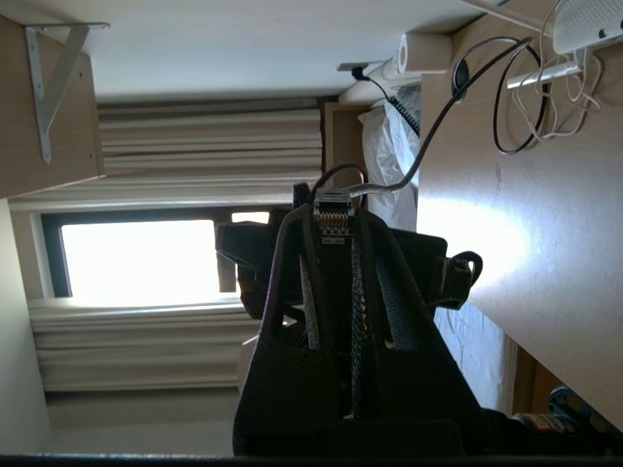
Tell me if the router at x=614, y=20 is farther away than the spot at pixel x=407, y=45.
No
